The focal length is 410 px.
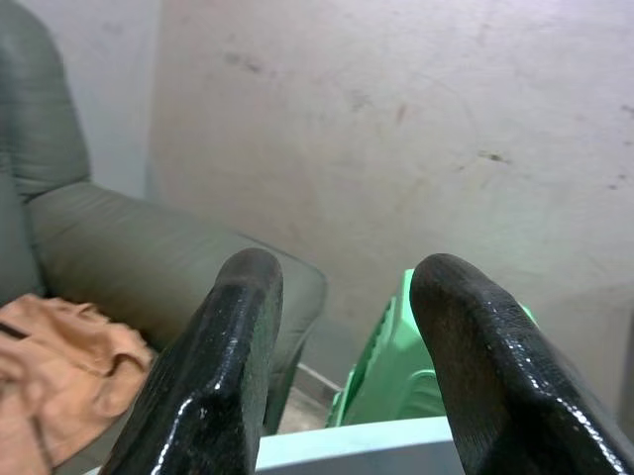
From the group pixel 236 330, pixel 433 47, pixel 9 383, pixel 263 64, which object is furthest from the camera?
pixel 263 64

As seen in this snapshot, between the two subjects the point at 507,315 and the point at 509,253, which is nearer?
the point at 507,315

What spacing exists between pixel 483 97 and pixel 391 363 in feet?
1.860

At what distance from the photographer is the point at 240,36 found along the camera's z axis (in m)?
1.010

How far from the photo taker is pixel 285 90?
0.988 m

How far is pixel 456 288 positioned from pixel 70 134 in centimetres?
101.6

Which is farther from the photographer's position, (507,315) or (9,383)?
(9,383)

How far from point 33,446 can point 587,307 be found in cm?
96.5

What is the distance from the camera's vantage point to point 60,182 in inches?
34.09

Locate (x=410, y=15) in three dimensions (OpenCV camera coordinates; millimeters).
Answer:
(189, -469, 837)

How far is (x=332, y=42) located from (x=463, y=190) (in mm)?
448

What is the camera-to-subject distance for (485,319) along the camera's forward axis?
0.224 ft

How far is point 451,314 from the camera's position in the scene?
79 mm

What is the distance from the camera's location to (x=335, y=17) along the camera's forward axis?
2.945 ft

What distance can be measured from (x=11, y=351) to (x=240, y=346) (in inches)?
24.49

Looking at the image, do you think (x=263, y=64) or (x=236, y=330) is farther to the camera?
(x=263, y=64)

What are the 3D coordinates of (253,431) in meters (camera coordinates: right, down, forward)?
(-0.011, 0.032, 0.066)

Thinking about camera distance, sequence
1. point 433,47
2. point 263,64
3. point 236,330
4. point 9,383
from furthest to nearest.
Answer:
point 263,64 → point 433,47 → point 9,383 → point 236,330

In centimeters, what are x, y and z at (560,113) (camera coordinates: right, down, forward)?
(46.8, -24.5, 77.9)

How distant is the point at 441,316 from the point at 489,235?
851mm

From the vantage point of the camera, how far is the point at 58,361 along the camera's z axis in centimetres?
54.5

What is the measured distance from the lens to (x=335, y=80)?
0.929 metres

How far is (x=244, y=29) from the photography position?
1002 mm
